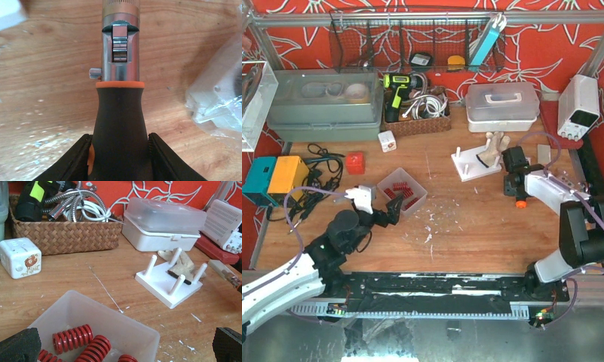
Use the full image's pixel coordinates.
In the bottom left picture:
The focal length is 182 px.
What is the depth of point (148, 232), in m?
0.537
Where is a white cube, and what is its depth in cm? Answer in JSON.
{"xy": [19, 257], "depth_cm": 32.3}
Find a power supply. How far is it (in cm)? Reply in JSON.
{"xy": [233, 227], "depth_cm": 64.5}
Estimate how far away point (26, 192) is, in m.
0.387
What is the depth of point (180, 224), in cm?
58.5
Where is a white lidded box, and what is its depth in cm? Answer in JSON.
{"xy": [166, 224], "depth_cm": 55.6}
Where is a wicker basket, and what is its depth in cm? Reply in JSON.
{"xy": [66, 234], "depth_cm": 41.6}
